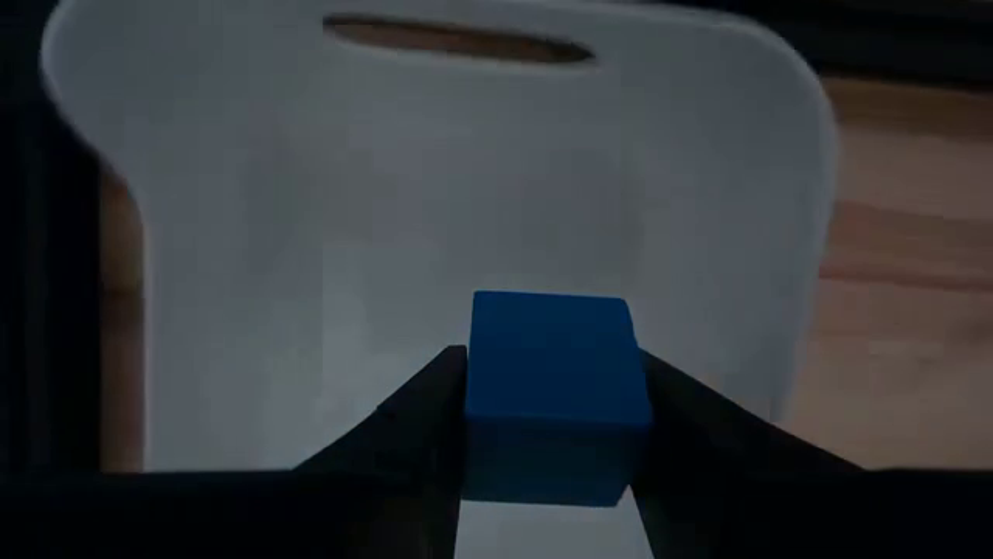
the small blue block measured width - 3 cm
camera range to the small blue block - 8 cm
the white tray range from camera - 17 cm
